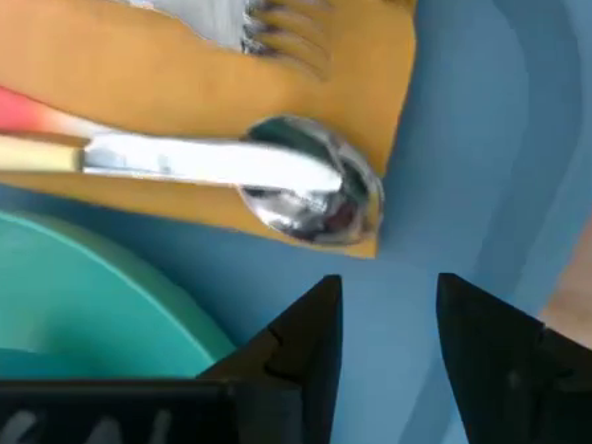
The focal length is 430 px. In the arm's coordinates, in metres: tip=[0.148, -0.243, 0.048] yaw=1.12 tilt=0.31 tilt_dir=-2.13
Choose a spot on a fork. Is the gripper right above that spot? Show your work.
Fork: at (221, 7)
Going straight down, the gripper lands at: (415, 230)
Offset right in the image: about -0.060 m
Offset up in the image: about 0.072 m
Image right, in the arm's axes = (cos(yaw), sin(yaw)) = (cos(1.12), sin(1.12)) = (0.436, 0.900)
Image up, in the arm's axes = (-sin(yaw), cos(yaw)) = (-0.900, 0.436)
Move = offset right * image right + offset up * image up = -0.060 * (0.436, 0.900) + 0.072 * (-0.900, 0.436) = (-0.091, -0.023) m
New position = tip + move = (0.148, -0.243) + (-0.091, -0.023) = (0.057, -0.266) m
Length of the move = sqrt((-0.091)^2 + (-0.023)^2) = 0.094 m
Lined up (within 0.02 m)? 0.094 >= 0.02, so no
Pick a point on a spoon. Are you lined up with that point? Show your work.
Spoon: at (322, 210)
Going straight down, the gripper lands at: (415, 230)
Offset right in the image: about -0.028 m
Offset up in the image: about 0.011 m
Image right, in the arm's axes = (cos(yaw), sin(yaw)) = (cos(1.12), sin(1.12)) = (0.436, 0.900)
Image up, in the arm's axes = (-sin(yaw), cos(yaw)) = (-0.900, 0.436)
Move = offset right * image right + offset up * image up = -0.028 * (0.436, 0.900) + 0.011 * (-0.900, 0.436) = (-0.022, -0.020) m
New position = tip + move = (0.148, -0.243) + (-0.022, -0.020) = (0.126, -0.263) m
Length of the move = sqrt((-0.022)^2 + (-0.020)^2) = 0.030 m
Lined up (within 0.02 m)? 0.030 >= 0.02, so no
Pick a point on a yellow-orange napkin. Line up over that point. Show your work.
Yellow-orange napkin: at (101, 57)
Going straight down, the gripper lands at: (415, 230)
Offset right in the image: about -0.115 m
Offset up in the image: about 0.058 m
Image right, in the arm's axes = (cos(yaw), sin(yaw)) = (cos(1.12), sin(1.12)) = (0.436, 0.900)
Image up, in the arm's axes = (-sin(yaw), cos(yaw)) = (-0.900, 0.436)
Move = offset right * image right + offset up * image up = -0.115 * (0.436, 0.900) + 0.058 * (-0.900, 0.436) = (-0.102, -0.078) m
New position = tip + move = (0.148, -0.243) + (-0.102, -0.078) = (0.046, -0.321) m
Length of the move = sqrt((-0.102)^2 + (-0.078)^2) = 0.128 m
Already lined up (within 0.02 m)? 0.128 >= 0.02, so no
